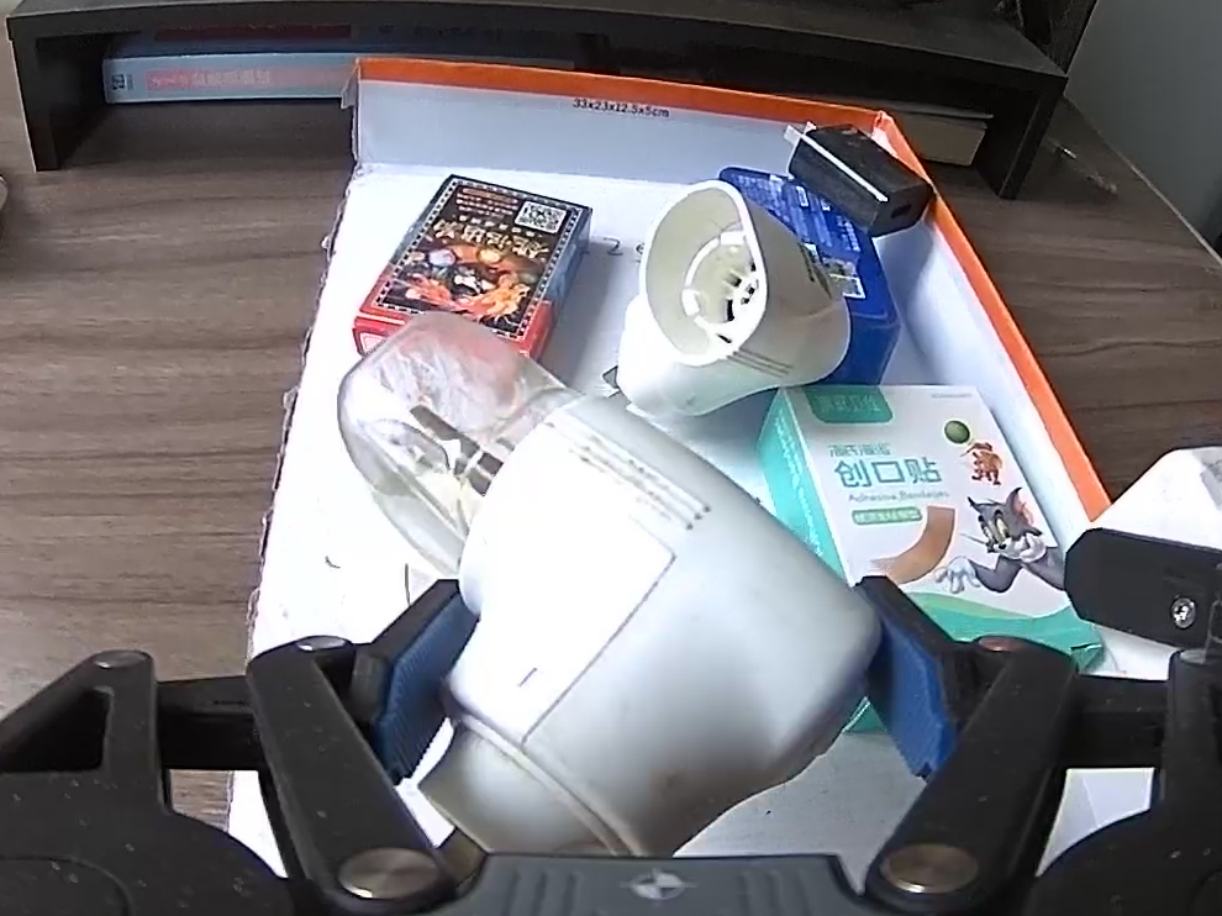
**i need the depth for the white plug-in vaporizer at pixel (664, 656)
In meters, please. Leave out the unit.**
0.109

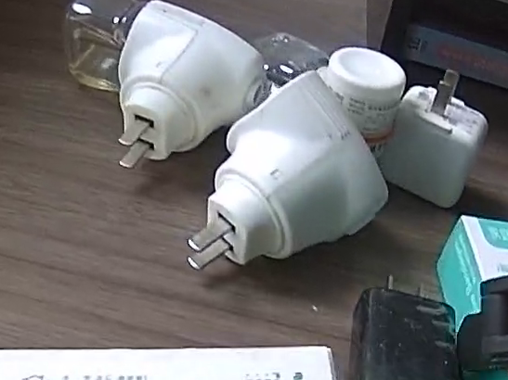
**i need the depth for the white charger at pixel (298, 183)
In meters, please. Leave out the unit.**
0.234

